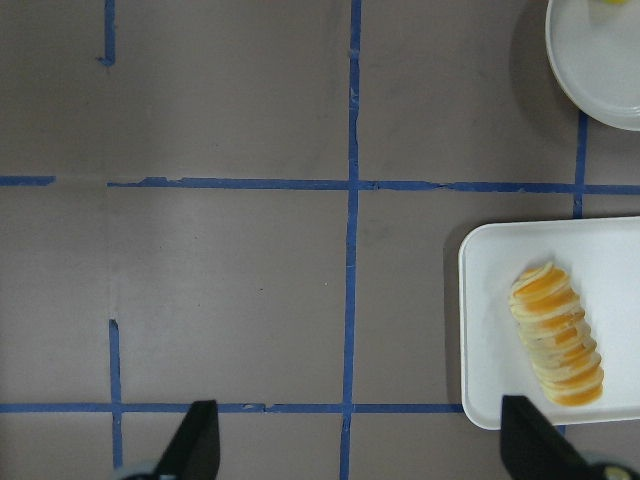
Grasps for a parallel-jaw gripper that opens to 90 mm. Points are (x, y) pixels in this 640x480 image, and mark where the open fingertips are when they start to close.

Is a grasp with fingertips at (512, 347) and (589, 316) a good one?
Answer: Yes

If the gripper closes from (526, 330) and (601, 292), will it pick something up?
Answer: No

